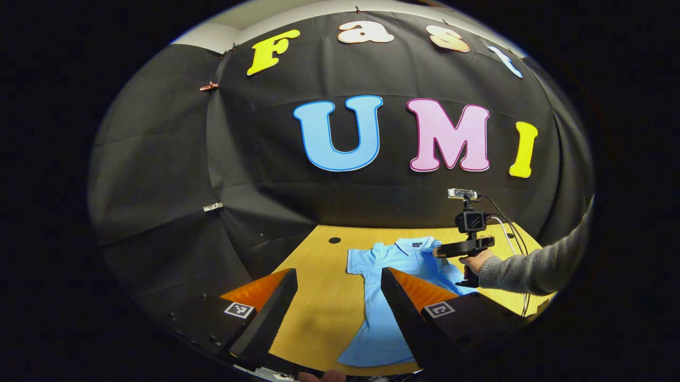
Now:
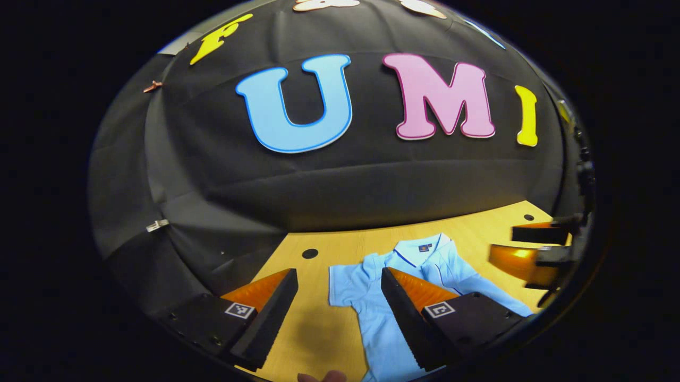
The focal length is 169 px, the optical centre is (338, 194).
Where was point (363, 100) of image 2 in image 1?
[387, 139]
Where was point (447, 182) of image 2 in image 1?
[440, 200]
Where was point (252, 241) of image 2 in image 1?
[288, 228]
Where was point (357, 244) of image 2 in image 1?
[369, 237]
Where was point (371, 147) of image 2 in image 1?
[388, 171]
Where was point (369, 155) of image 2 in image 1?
[386, 176]
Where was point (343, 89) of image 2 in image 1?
[375, 127]
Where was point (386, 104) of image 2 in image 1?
[402, 143]
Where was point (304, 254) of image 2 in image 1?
[330, 240]
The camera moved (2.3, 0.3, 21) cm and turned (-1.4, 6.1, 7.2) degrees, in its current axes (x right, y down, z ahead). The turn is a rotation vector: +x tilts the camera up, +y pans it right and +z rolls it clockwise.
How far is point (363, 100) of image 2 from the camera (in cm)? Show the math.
Match in image 1: (387, 139)
Lens distortion: too large to triangulate
Depth ~ 33.3 cm
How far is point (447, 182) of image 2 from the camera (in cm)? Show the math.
Match in image 1: (440, 200)
Lens distortion: too large to triangulate
Depth ~ 42.3 cm
